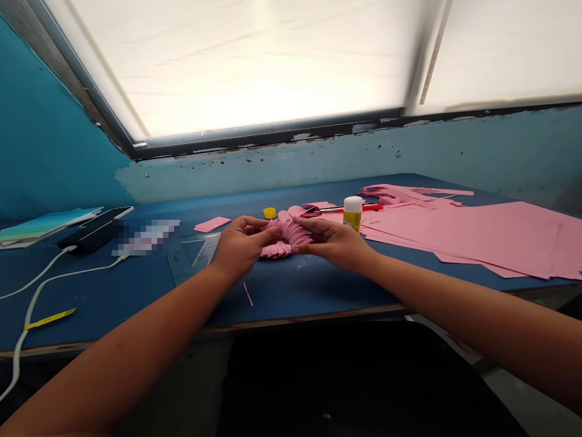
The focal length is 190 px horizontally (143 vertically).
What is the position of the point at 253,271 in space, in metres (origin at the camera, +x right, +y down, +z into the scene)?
(-0.061, 0.114, 0.305)

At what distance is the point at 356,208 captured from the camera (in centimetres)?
31.6

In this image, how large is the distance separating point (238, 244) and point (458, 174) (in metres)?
1.048

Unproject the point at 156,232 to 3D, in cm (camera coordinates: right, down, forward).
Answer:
(-34.1, 4.8, 46.6)

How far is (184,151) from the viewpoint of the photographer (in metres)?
0.668

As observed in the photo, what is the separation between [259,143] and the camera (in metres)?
0.676

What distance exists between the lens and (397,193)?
1.715 feet

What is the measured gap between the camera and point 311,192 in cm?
76.6

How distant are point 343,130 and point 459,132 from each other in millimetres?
446

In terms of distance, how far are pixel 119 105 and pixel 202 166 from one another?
301mm

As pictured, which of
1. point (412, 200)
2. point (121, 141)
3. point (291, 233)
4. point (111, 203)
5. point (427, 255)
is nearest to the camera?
point (291, 233)

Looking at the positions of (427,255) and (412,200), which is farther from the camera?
(412,200)

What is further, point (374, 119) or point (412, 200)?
point (374, 119)

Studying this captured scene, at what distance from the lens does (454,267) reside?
0.917ft

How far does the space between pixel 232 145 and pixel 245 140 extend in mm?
51

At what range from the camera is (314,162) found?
746mm

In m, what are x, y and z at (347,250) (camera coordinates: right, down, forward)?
(0.068, 0.052, 0.234)

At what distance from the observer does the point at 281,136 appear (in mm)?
672

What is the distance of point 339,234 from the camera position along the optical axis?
0.813 ft

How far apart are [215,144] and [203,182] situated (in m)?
0.197

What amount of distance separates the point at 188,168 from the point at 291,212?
498 mm

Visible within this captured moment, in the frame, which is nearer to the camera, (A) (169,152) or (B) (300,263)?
(B) (300,263)

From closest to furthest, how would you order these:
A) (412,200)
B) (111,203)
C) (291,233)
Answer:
1. (291,233)
2. (412,200)
3. (111,203)
